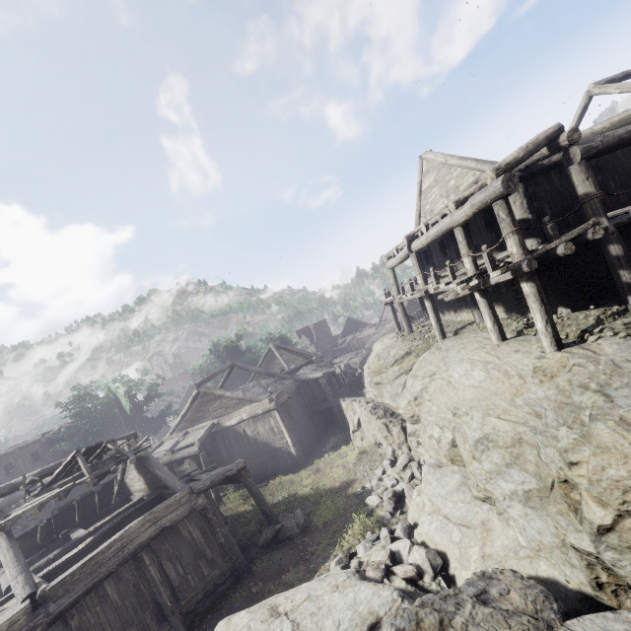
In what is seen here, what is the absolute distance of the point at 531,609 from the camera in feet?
16.7

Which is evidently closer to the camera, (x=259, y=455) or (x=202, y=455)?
(x=202, y=455)

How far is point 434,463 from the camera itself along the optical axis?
35.4 feet

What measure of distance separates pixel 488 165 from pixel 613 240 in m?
5.18

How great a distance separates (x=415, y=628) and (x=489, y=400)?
20.1ft

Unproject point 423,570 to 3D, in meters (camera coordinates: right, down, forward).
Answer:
(2.74, 6.46, 8.00)

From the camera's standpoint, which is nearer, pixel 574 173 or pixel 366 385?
pixel 574 173

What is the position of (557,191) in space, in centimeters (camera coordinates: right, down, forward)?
(834, -427, 1088)

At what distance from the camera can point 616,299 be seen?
9914 mm

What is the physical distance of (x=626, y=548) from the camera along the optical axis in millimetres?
4672

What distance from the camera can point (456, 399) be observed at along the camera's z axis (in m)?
10.3

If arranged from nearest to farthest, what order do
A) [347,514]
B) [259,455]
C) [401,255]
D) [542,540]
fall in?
[542,540]
[347,514]
[401,255]
[259,455]

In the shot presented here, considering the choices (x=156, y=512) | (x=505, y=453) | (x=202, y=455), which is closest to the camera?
(x=505, y=453)

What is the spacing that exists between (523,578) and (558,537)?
125cm

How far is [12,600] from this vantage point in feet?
31.0

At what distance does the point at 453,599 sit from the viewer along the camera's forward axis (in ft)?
18.0

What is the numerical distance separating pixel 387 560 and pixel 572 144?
12453 millimetres

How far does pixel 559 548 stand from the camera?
250 inches

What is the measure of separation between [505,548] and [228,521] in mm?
14487

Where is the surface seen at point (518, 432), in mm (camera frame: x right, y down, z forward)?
(5130, 2958, 7988)

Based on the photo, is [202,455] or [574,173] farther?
[202,455]

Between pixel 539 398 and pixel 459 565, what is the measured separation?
461 cm

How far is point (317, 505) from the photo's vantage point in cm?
1468
